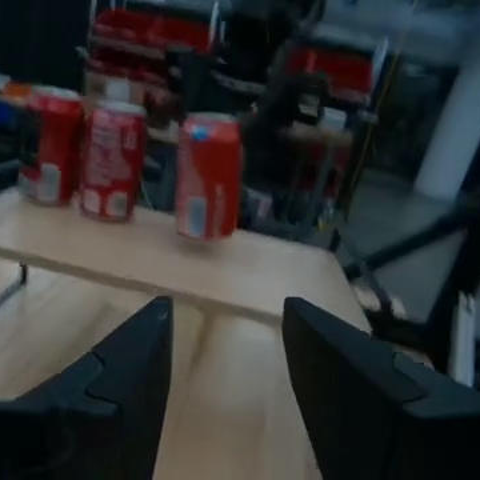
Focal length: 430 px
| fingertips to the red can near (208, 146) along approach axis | 12 inches |
